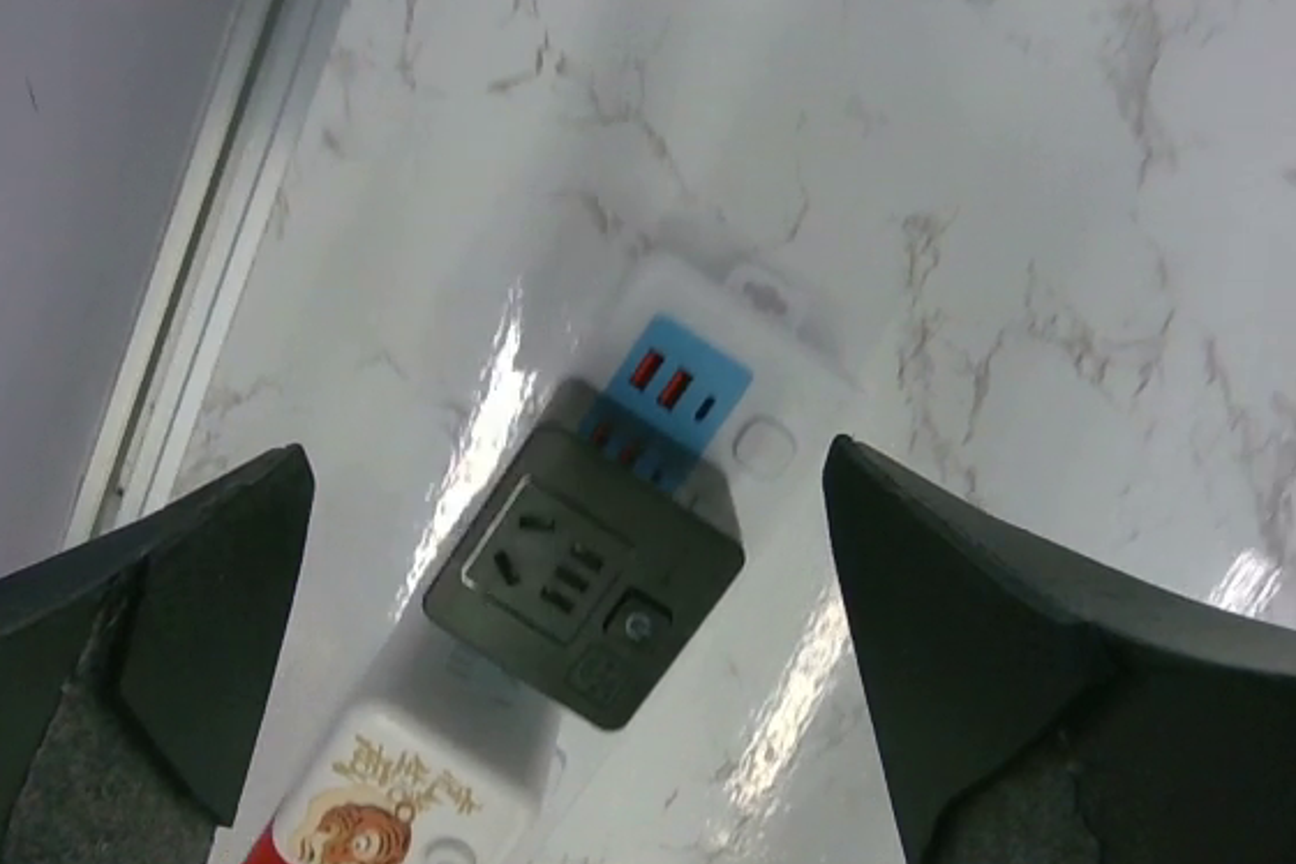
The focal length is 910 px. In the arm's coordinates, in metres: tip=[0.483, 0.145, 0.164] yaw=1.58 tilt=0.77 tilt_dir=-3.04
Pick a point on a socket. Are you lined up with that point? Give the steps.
Socket: pixel (775, 368)
Going straight down, the gripper lands at: (606, 364)
Error right in the image ≈ 0.048 m
Error up in the image ≈ 0.000 m
Image right, in the arm's axes = (cos(yaw), sin(yaw)) = (cos(1.58), sin(1.58)) = (-0.009, 1.000)
Image up, in the arm's axes = (-sin(yaw), cos(yaw)) = (-1.000, -0.009)
Move = error right × image right + error up × image up = 0.048 × (-0.009, 1.000) + 0.000 × (-1.000, -0.009) = (0.000, 0.048) m
Target = tip + move = (0.483, 0.145) + (0.000, 0.048) = (0.483, 0.193) m
Distance to move = √(0.000² + 0.048²) = 0.048 m
Lined up (within 0.02 m)? 0.048 ≥ 0.02, so no
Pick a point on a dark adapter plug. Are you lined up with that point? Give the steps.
Dark adapter plug: pixel (585, 574)
Going straight down, the gripper lands at: (606, 364)
Error right in the image ≈ -0.001 m
Error up in the image ≈ -0.042 m
Image right, in the arm's axes = (cos(yaw), sin(yaw)) = (cos(1.58), sin(1.58)) = (-0.009, 1.000)
Image up, in the arm's axes = (-sin(yaw), cos(yaw)) = (-1.000, -0.009)
Move = error right × image right + error up × image up = -0.001 × (-0.009, 1.000) + (-0.042) × (-1.000, -0.009) = (0.042, -0.001) m
Target = tip + move = (0.483, 0.145) + (0.042, -0.001) = (0.525, 0.144) m
Distance to move = √(0.042² + (-0.001)²) = 0.042 m
Lined up (within 0.02 m)? 0.042 ≥ 0.02, so no
